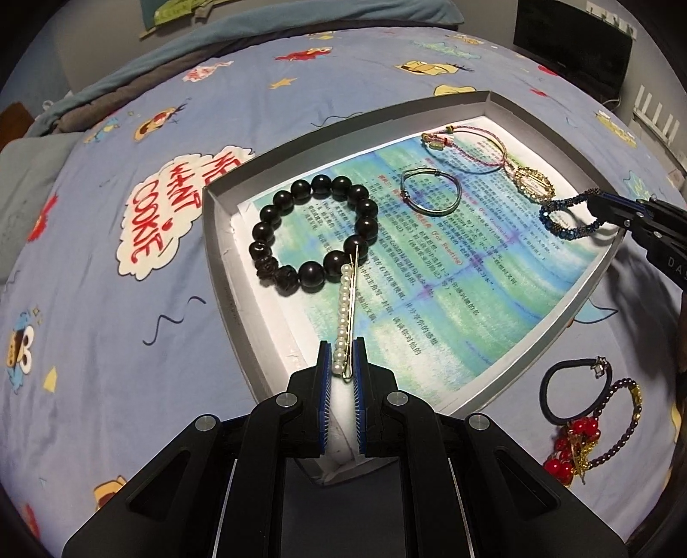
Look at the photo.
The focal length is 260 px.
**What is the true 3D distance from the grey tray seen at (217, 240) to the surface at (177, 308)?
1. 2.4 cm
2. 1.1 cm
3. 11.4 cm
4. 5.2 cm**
4

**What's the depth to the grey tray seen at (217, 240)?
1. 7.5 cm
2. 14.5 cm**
2

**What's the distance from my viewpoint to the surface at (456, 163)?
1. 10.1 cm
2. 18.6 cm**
2

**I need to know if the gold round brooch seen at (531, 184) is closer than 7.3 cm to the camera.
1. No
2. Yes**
1

